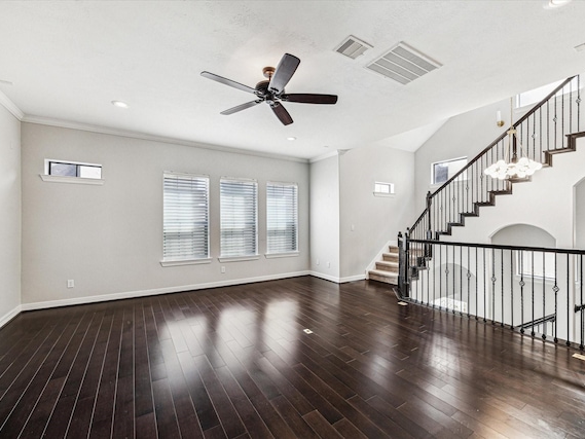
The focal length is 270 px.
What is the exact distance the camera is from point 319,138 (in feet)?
17.0

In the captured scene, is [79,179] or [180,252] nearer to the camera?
[79,179]

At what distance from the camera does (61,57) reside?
266cm

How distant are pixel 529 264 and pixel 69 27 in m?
8.69

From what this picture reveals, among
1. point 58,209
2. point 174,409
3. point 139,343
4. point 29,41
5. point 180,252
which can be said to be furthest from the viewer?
point 180,252

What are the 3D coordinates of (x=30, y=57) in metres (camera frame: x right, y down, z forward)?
(-2.57, -1.60, 2.67)

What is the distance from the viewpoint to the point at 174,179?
17.7ft

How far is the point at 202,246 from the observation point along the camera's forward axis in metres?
5.64

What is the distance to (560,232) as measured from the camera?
175 inches

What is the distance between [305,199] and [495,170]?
399cm

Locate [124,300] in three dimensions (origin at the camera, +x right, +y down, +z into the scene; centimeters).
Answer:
(-296, 144, 480)

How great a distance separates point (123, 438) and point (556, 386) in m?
3.29

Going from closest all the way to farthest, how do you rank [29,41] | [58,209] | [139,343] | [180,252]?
[29,41] < [139,343] < [58,209] < [180,252]

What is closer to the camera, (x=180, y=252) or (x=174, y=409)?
(x=174, y=409)

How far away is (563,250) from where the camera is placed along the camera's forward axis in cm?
286

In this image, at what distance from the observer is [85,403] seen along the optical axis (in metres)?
2.10

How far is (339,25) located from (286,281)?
5.15 m

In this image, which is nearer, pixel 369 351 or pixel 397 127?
pixel 369 351

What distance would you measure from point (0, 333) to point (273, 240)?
4.55 metres

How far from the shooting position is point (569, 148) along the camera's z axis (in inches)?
169

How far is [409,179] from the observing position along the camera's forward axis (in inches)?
307

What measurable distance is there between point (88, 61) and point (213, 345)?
10.6 feet

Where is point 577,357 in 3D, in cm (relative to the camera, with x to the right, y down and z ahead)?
(282, 136, 263)
